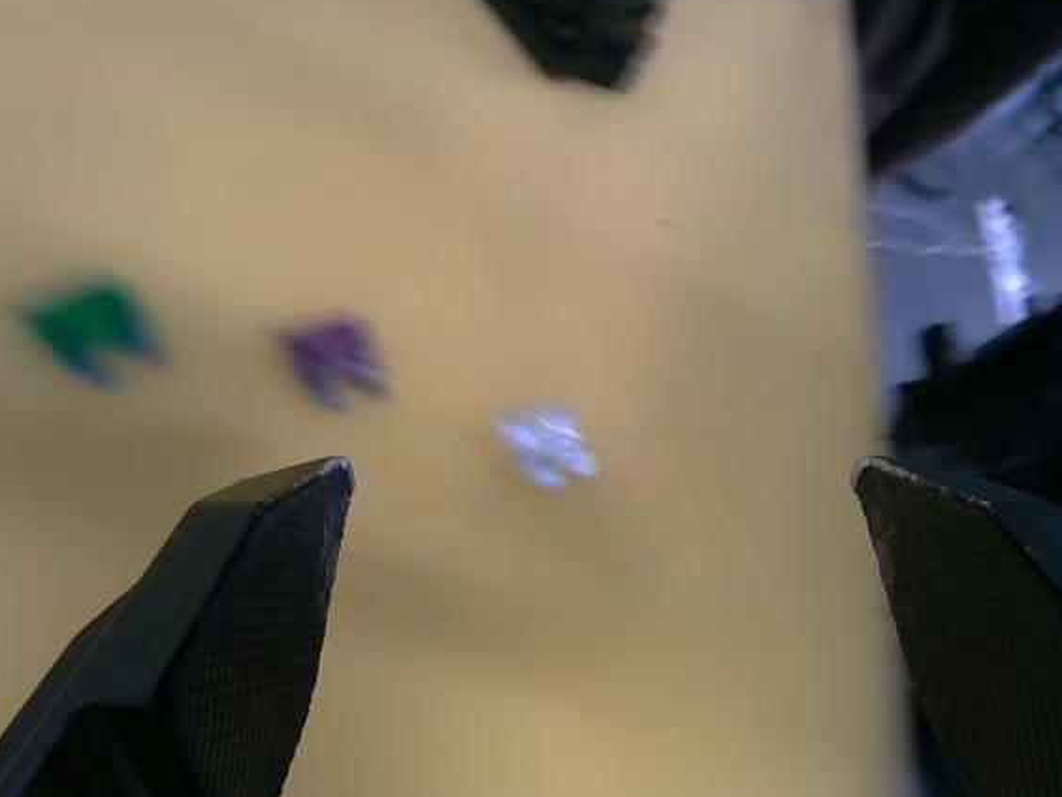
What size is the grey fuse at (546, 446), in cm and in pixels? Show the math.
True size ≈ 1.9 cm
Opposite edges: (530, 414), (566, 485)
Apparent size = √((566 - 530)² + (485 - 414)²) = 80 px
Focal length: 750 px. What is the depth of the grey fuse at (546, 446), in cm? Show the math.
Depth = focal length × true size / apparent size = 750 × 1.9 / 80 = 17.8 cm
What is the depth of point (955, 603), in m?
0.079
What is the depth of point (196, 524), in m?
0.072
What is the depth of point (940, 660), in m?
0.082
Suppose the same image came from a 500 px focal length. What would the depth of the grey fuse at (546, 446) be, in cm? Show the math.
Depth = focal length × true size / apparent size = 500 × 1.9 / 80 = 11.9 cm
